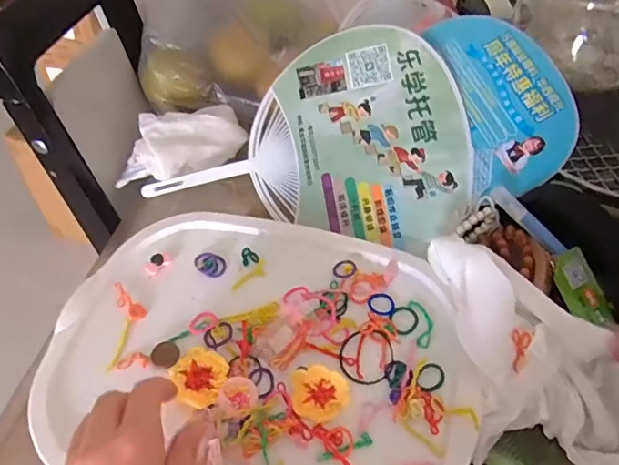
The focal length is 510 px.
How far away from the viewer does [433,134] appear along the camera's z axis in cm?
46.4

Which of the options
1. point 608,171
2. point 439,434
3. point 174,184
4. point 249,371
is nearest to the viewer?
point 439,434

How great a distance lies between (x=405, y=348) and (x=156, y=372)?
7.29 inches

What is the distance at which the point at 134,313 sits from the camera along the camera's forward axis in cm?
40.9

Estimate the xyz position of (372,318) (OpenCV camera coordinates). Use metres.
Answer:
(0.049, 0.067, 0.397)

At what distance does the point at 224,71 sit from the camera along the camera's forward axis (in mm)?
572

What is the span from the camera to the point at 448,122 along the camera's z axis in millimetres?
463

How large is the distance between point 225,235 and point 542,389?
278mm

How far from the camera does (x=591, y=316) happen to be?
1.240ft

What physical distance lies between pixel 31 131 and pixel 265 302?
26.5cm

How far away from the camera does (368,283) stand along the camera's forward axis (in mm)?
419

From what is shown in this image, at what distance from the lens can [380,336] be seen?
0.389 meters

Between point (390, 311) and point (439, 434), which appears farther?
point (390, 311)

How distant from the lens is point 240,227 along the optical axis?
457mm

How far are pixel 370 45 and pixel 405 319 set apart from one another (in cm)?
26.7

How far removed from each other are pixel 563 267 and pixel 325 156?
8.81 inches

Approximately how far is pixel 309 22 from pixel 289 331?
1.125 ft

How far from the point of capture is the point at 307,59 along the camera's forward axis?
0.502 m

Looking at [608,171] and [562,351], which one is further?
[608,171]

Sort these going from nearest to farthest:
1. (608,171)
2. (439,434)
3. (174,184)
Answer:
1. (439,434)
2. (608,171)
3. (174,184)

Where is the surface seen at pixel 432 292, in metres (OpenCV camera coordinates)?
(0.099, 0.048, 0.409)

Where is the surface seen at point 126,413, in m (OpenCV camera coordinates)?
(-0.100, 0.099, 0.279)

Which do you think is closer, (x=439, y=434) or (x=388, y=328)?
(x=439, y=434)
